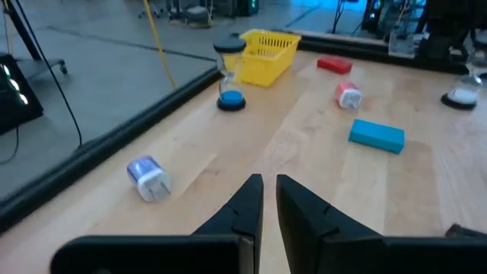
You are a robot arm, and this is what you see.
If I want a cropped picture showing the purple roll seen at x=148, y=176 without the blue block seen at x=375, y=135, should I cut from the right or left side?
Options: right | left
Answer:
right
To make the purple roll seen at x=148, y=176's bounding box enclose the blue block seen at x=375, y=135 as well, do you extend it on the left or right side?
Options: left | right
Answer:
right
